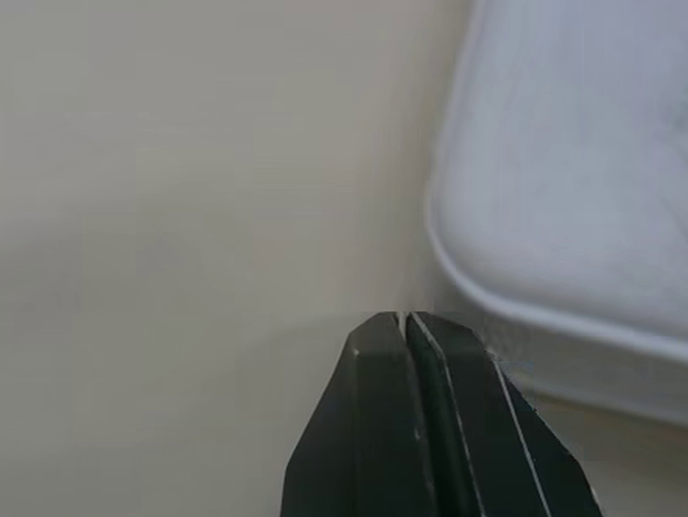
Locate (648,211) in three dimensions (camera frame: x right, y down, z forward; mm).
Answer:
(42, -6, 85)

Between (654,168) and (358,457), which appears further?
(654,168)

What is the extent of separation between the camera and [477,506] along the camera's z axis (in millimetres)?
57

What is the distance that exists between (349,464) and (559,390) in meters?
0.046

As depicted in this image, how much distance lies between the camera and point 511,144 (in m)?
0.091

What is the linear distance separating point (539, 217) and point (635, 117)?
2.5 centimetres

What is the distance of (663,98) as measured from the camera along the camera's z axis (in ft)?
0.312

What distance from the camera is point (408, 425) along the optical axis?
6.4 centimetres

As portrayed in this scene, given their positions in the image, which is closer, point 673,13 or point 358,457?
point 358,457

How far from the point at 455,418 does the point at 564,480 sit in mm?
12

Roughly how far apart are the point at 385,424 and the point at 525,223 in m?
0.036

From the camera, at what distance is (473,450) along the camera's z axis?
6.1 centimetres

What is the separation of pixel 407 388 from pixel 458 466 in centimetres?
1.1

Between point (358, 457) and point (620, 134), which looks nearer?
point (358, 457)

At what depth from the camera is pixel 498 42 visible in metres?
0.102

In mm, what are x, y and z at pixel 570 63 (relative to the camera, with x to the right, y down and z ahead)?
(36, -31, 99)

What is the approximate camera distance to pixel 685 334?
77 millimetres

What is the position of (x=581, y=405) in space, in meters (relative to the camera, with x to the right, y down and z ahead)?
(0.038, 0.023, 0.097)

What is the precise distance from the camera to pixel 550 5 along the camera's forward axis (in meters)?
0.105

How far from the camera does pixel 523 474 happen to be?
0.198 feet
